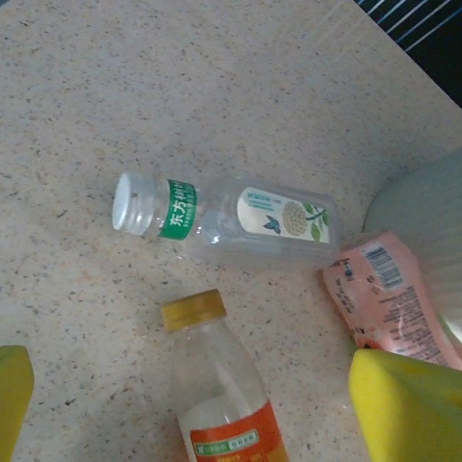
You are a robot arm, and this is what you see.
**Would the bottle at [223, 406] be described as being to the right of the gripper? (Y/N)**
Y.

**Please indicate whether the reddish label is to the left or right of the robot's gripper in the image.**
Right.

